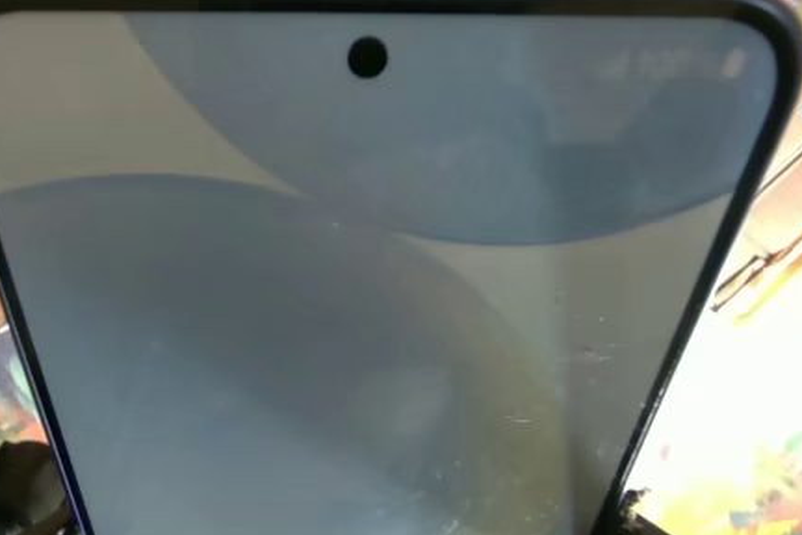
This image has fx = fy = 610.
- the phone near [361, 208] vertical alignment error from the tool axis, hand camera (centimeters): up: 5.6
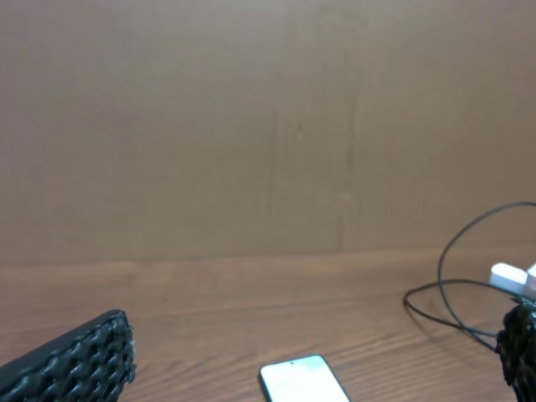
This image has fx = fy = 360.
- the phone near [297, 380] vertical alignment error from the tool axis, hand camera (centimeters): down: 25.9
